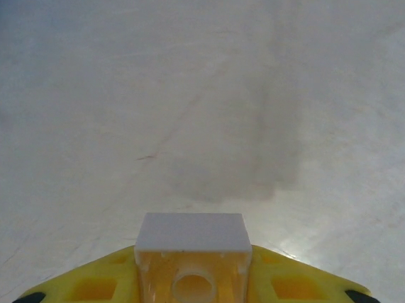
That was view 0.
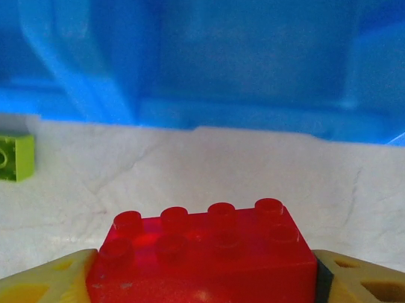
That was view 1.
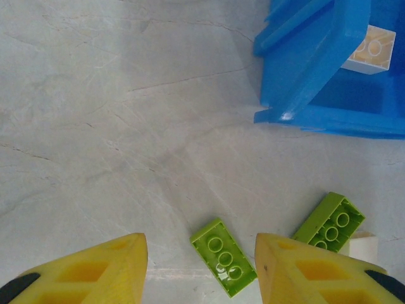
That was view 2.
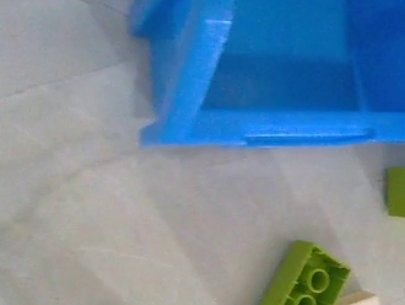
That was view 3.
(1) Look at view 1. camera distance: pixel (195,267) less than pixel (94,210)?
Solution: Yes
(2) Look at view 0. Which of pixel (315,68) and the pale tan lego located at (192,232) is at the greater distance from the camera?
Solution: Of the two, pixel (315,68) and the pale tan lego located at (192,232), the farther is pixel (315,68).
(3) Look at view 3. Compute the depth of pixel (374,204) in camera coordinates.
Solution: The z-distance from the camera to pixel (374,204) is 305 mm.
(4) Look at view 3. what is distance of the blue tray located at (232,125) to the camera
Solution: Relative to the camera, the blue tray located at (232,125) sits at a depth of 210 mm.
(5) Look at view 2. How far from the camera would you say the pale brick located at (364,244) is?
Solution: The pale brick located at (364,244) sits 231 mm from the camera.
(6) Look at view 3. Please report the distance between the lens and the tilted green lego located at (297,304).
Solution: Relative to the camera, the tilted green lego located at (297,304) sits at a depth of 256 mm.
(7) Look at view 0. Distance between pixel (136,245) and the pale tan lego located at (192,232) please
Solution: The 3D distance between pixel (136,245) and the pale tan lego located at (192,232) comes to 17 mm.
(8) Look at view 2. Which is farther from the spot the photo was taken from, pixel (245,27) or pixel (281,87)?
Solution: Out of pixel (245,27) and pixel (281,87), the one further from the camera is pixel (245,27).
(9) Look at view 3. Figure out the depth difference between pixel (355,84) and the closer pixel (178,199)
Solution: The camera's distance to pixel (355,84) is greater than its distance to pixel (178,199) by 39 mm.
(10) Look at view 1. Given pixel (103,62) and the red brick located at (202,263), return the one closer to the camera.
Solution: Looking at pixel (103,62) and the red brick located at (202,263), the camera sits closer to the red brick located at (202,263).
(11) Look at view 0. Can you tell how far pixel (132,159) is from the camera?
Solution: The distance between the camera and pixel (132,159) comes out to 131 mm.
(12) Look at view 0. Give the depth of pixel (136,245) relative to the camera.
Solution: The range from the camera to pixel (136,245) is 74 mm.
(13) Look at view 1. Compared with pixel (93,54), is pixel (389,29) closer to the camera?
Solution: No
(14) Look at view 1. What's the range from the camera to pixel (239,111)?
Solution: Pixel (239,111) lies at roughly 150 mm from the camera.
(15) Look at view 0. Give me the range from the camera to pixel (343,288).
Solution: From the lens, pixel (343,288) is about 64 mm away.
